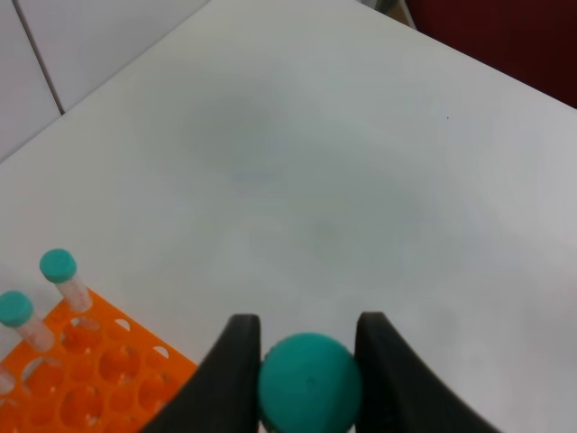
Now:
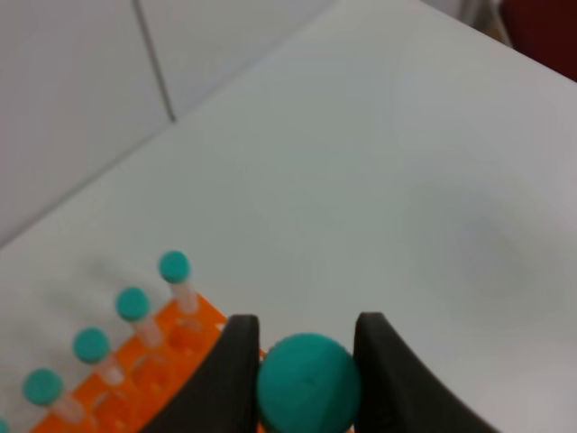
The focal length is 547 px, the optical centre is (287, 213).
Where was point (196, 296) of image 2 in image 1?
[89, 293]
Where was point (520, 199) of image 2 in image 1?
[412, 171]
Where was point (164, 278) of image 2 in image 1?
[47, 278]
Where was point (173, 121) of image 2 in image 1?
[62, 114]
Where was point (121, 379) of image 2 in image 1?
[11, 386]
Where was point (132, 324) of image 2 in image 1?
[18, 329]
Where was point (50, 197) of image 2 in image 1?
out of view
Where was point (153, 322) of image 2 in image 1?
[42, 325]
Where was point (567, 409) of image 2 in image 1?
[461, 366]
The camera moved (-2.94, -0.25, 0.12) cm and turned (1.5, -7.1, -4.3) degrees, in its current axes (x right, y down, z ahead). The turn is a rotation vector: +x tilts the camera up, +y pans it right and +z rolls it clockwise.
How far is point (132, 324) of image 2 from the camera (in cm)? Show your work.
Match in image 1: (18, 329)
Lens distortion: small
Without the rotation = (18, 329) rotated by (-1.5, 7.1, 4.3) degrees = (89, 321)
Parallax in x = 89 - 132 = -43 px
Pixels from centre = 89 - 287 = -198 px
Depth = (focal length · move right - pixels from centre · move ahead) / parallax = (547 · (-2.94) - (-198) · 0.12) / (-43) = (-1608.18 - (-23.76)) / (-43) = -1584.42 / (-43) = 36.8 cm
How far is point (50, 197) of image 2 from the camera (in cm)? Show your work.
Match in image 1: out of view, so can't triangulate
Depth by eye ≈ 53.2 cm
